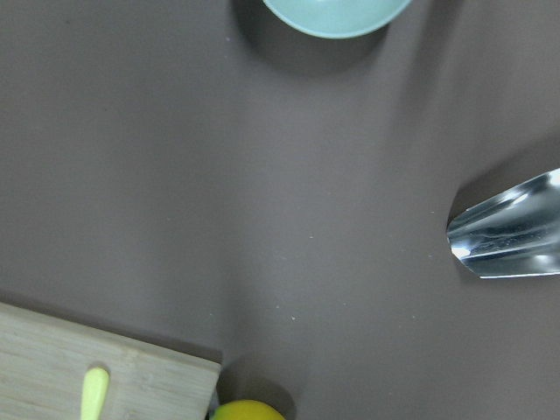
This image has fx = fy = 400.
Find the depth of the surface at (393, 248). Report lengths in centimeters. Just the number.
38

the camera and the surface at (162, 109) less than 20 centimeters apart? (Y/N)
N

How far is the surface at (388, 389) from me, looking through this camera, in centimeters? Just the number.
41

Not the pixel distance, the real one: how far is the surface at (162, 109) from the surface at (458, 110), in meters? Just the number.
0.26

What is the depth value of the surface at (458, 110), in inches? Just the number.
14

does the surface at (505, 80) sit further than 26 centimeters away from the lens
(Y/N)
Y

